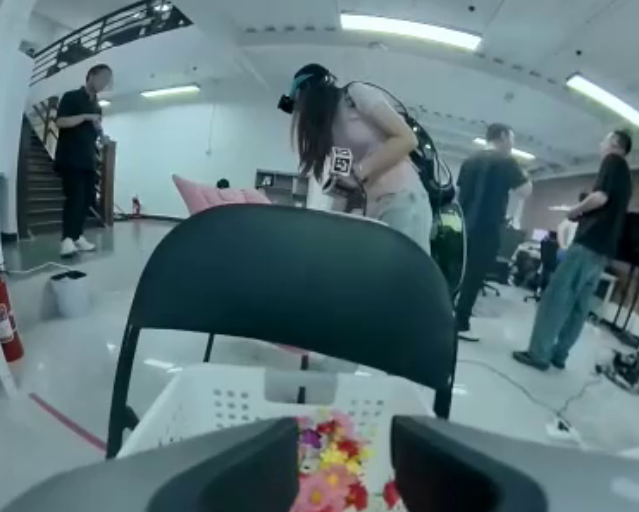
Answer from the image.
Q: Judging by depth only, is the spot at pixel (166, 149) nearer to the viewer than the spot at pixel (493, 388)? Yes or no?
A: no
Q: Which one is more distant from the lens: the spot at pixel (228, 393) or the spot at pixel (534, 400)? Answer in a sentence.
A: From the camera's viewpoint, the farther of the spot at pixel (228, 393) and the spot at pixel (534, 400) is the spot at pixel (534, 400).
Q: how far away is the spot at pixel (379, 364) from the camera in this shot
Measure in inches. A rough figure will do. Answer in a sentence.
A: The spot at pixel (379, 364) is at a depth of 11 inches.
